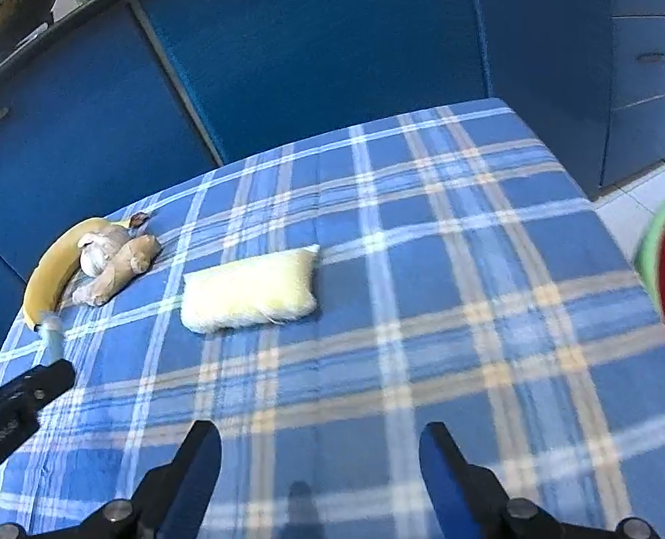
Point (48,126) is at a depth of 0.435 m.
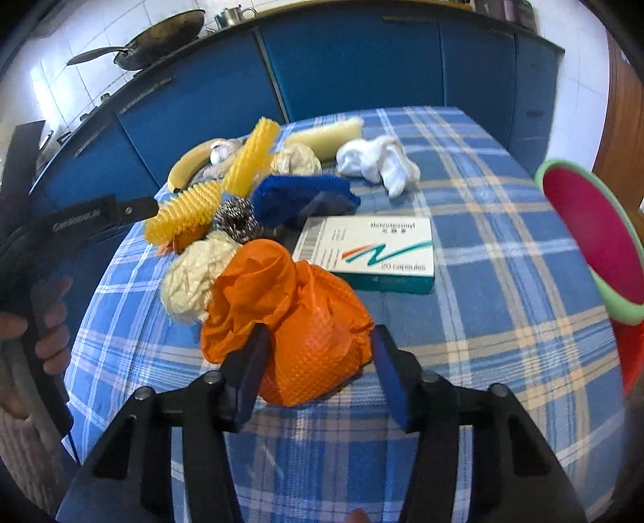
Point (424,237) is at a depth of 0.144 m.
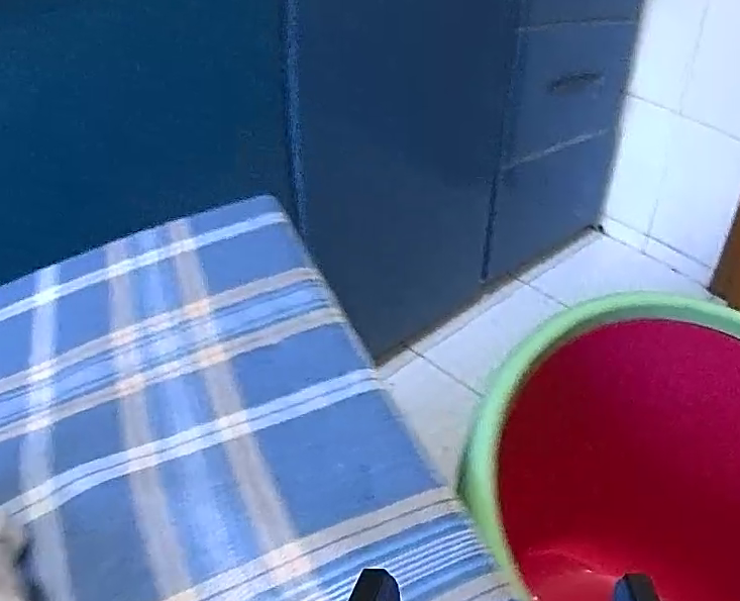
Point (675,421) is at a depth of 0.338 m.
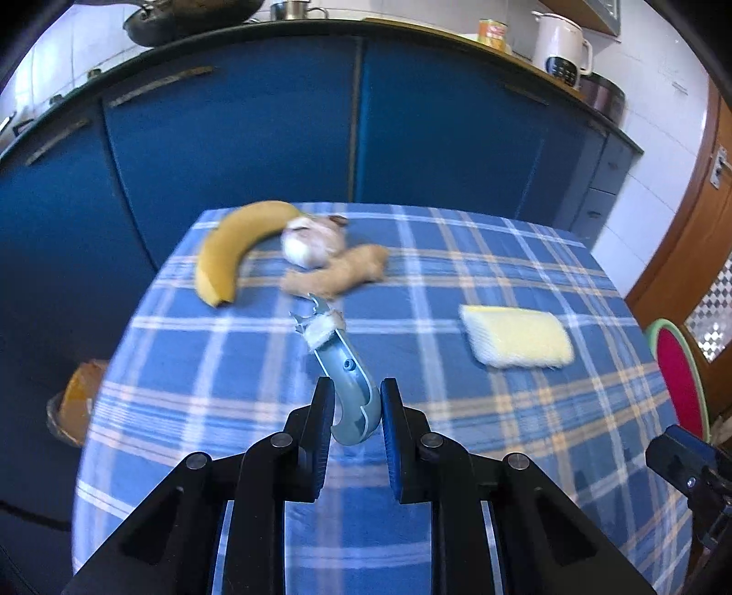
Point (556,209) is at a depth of 0.690 m.
